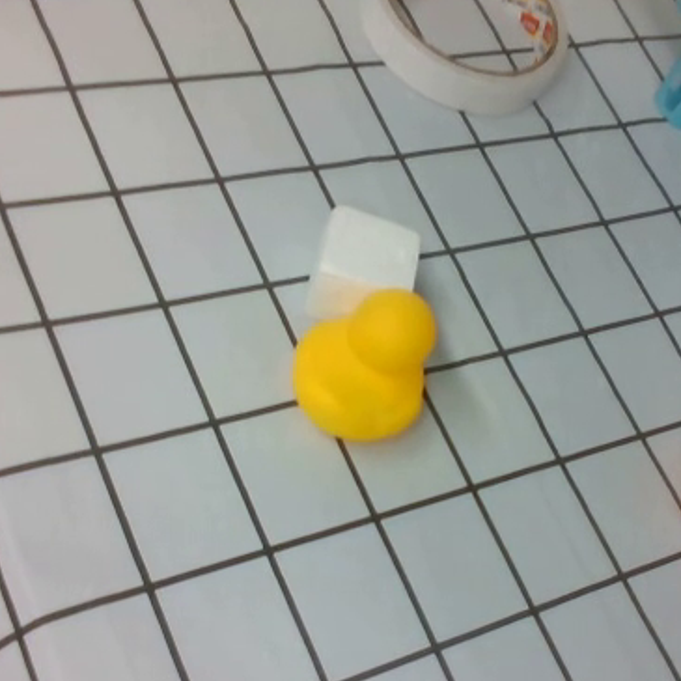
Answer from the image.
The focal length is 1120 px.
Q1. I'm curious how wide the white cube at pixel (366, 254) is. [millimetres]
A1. approximately 35 mm

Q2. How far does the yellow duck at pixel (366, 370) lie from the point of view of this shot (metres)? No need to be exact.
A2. approximately 0.38 m

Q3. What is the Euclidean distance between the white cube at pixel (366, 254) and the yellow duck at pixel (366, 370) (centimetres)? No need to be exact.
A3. approximately 5 cm

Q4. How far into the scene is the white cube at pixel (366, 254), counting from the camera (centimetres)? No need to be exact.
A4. approximately 40 cm

